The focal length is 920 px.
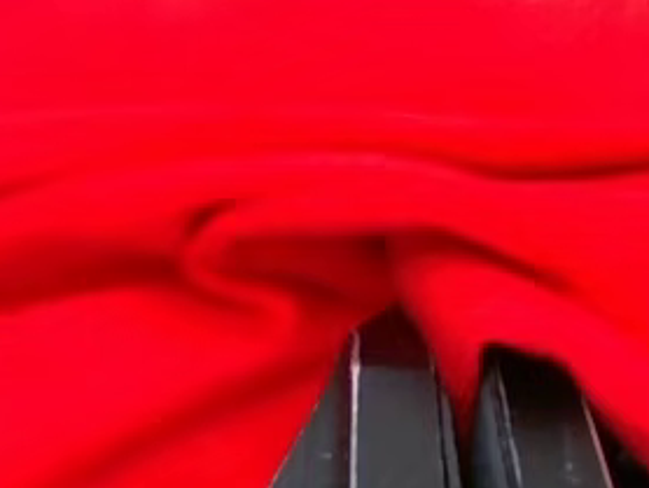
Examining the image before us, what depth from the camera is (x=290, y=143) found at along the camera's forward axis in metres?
0.09

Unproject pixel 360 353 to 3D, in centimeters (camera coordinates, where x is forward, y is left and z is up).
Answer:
(7.3, -0.3, -0.9)

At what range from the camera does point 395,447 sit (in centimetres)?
6.6

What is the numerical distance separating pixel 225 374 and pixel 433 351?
1.06 inches

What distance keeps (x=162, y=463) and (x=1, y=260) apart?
0.090ft

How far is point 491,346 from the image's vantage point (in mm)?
71

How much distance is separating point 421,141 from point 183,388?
34 millimetres

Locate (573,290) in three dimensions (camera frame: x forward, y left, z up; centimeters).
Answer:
(7.8, -2.1, -0.4)

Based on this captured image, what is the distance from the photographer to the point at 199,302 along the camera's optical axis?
0.10 m

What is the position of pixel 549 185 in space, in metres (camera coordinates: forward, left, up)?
(0.083, -0.021, 0.005)

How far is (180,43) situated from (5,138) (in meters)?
0.02

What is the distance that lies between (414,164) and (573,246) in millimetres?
17

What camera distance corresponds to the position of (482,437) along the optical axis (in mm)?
68

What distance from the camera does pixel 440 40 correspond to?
9.4 cm

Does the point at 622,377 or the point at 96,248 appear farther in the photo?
the point at 96,248

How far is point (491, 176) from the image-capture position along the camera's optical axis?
87mm

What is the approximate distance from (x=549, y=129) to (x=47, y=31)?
6.0cm

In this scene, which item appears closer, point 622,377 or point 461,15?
point 622,377

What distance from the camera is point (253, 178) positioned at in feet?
0.29

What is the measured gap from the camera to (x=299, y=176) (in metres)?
0.09

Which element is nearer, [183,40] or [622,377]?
[622,377]
